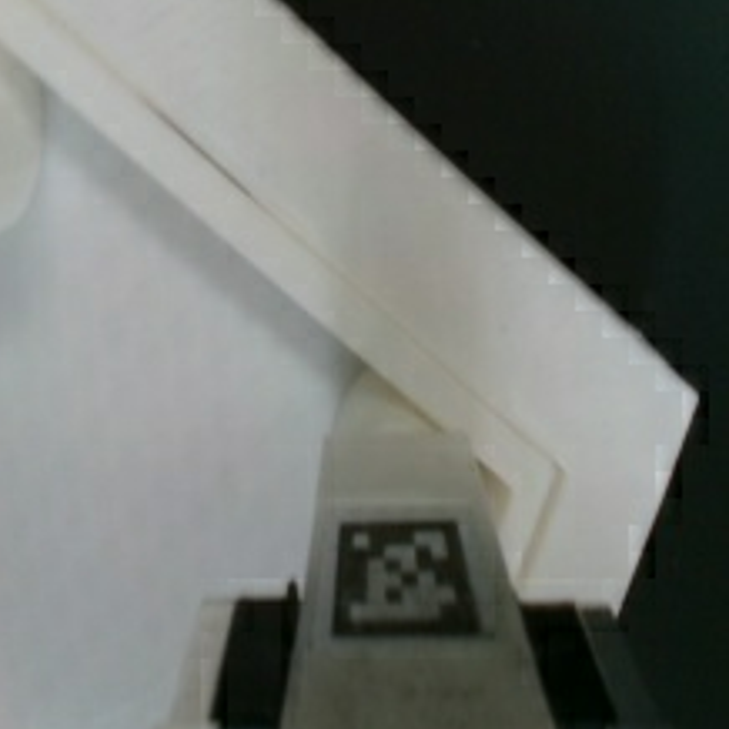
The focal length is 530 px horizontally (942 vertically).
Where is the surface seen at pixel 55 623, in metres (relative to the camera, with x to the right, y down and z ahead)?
(-0.090, 0.043, 0.155)

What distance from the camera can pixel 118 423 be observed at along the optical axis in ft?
0.472

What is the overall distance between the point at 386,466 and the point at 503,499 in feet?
0.131

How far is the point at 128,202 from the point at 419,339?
0.078 metres

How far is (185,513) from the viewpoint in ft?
0.484

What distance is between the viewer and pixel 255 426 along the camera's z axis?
142 mm

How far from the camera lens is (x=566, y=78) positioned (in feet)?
0.414

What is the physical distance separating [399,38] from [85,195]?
0.082 meters

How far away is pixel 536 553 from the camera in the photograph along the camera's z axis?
0.387ft

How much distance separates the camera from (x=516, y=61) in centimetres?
12.6

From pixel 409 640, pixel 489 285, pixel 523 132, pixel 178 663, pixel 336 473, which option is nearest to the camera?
pixel 409 640

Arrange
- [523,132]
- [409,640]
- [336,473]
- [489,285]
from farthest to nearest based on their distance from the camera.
[523,132] → [489,285] → [336,473] → [409,640]

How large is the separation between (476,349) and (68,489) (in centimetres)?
11.4

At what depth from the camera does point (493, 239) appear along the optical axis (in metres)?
0.106

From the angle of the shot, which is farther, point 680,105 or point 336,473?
point 680,105

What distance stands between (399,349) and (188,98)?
0.050 meters

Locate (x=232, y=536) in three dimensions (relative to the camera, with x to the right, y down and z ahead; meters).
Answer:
(-0.037, 0.027, 0.148)

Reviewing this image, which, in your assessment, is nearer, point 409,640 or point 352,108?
point 409,640

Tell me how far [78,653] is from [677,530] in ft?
0.560

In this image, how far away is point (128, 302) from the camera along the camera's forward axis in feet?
0.453

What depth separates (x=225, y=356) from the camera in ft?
0.457

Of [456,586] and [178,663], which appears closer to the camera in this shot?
[456,586]

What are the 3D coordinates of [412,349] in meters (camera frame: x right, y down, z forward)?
(0.010, -0.002, 0.111)
